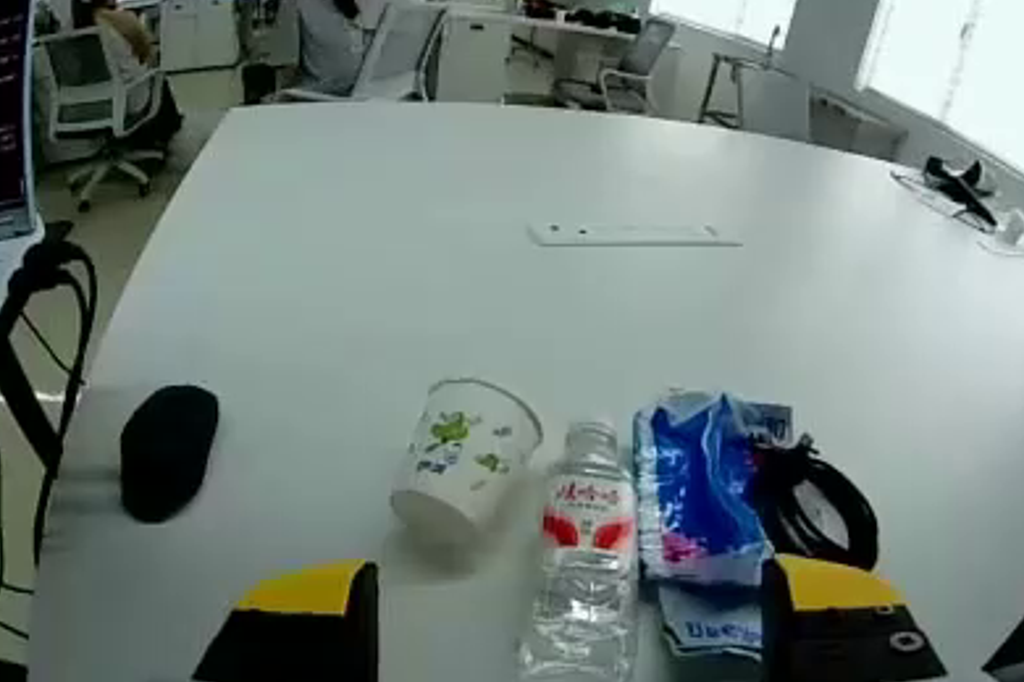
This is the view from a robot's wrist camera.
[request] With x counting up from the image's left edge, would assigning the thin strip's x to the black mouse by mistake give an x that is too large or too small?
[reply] too large
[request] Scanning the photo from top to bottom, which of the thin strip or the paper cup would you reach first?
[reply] the thin strip
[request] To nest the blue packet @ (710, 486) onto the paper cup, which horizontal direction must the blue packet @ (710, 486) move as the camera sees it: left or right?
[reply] left
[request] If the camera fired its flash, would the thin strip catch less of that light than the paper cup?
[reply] yes
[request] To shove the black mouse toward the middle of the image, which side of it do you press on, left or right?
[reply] left
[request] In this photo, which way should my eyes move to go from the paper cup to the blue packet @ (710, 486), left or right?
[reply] right
